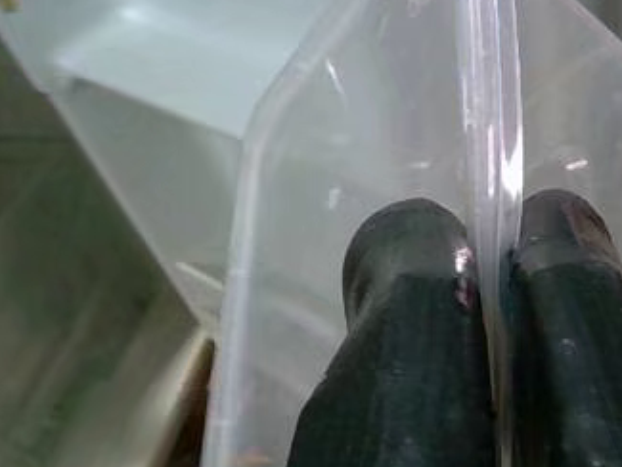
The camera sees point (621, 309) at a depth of 6.7 cm.
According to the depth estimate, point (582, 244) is 7.9 cm from the camera.
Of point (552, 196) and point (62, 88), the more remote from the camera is point (62, 88).
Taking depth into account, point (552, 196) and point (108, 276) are 80.3 cm apart.
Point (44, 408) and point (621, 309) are 78.3 cm apart.
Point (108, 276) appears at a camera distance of 85.6 cm.
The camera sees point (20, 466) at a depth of 75.6 cm.
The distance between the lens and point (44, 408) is 78.2 cm.
